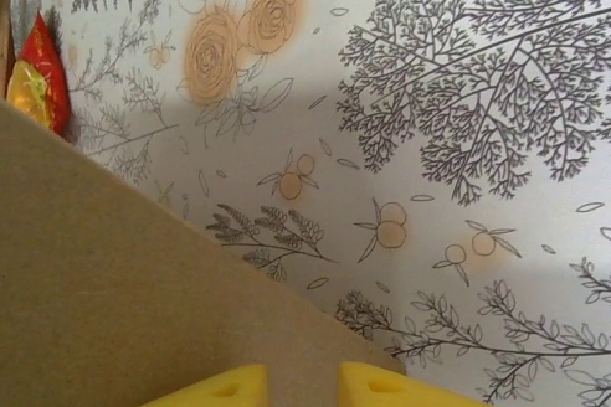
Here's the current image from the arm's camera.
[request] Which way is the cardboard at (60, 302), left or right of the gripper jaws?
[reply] left
